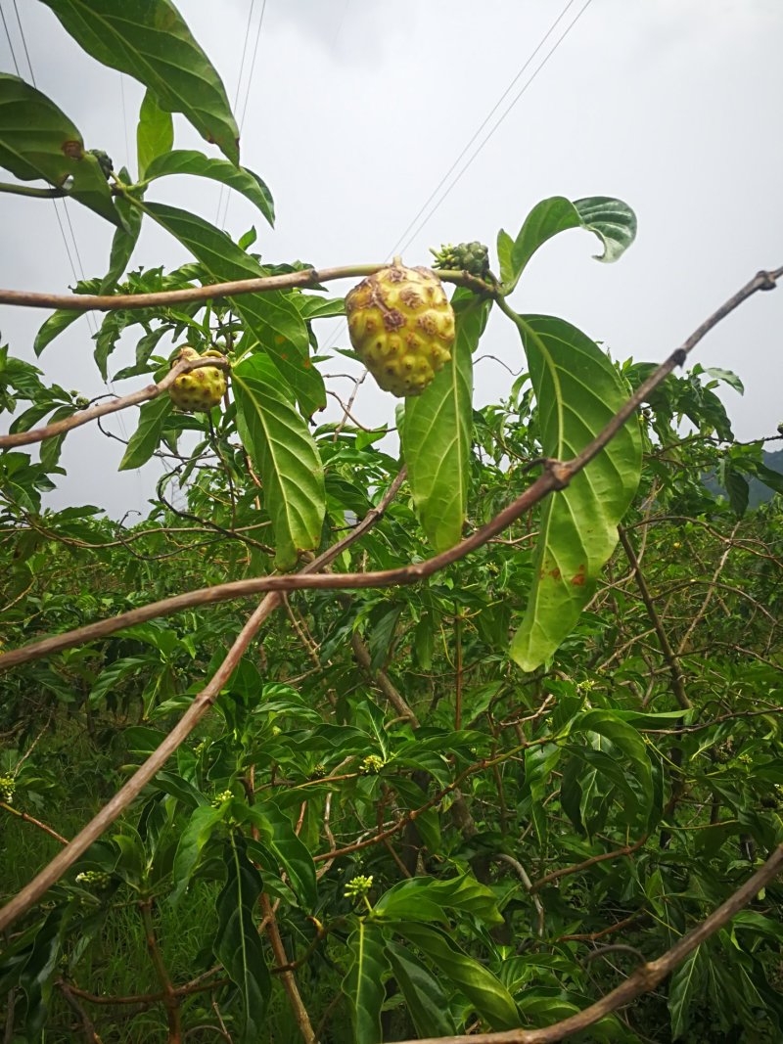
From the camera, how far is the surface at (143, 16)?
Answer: 13.7 inches
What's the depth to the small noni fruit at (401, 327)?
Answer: 15.5 inches
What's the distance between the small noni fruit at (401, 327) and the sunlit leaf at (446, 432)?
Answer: 3.6 inches
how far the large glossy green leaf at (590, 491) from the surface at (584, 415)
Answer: 1.8 inches
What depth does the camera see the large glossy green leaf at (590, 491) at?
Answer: 16.9 inches
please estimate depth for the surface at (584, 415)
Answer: 17.6 inches
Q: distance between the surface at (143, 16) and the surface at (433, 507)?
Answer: 10.7 inches
